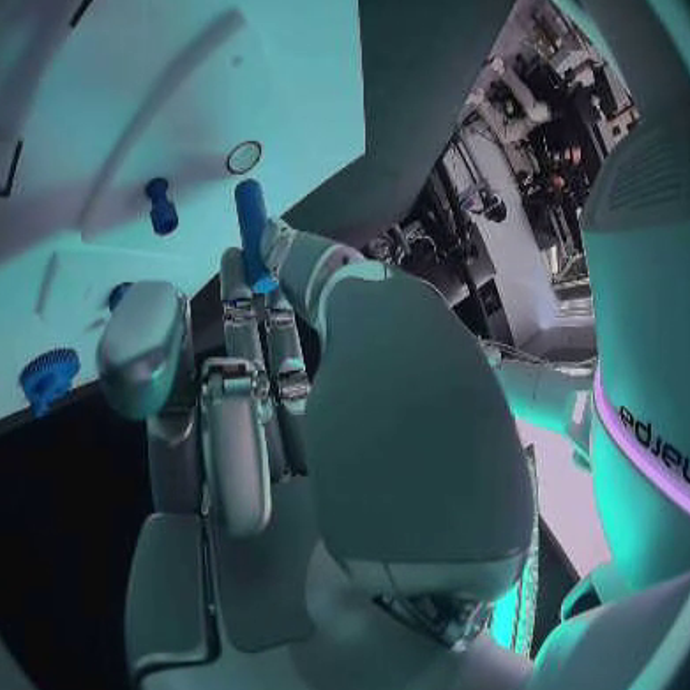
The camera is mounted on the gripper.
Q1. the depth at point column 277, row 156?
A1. Depth: 13.2 cm.

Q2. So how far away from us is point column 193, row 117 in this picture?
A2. Point column 193, row 117 sits about 6.8 cm away.

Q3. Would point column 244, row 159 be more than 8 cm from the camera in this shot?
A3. Yep

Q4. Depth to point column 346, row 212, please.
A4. Depth: 32.5 cm.

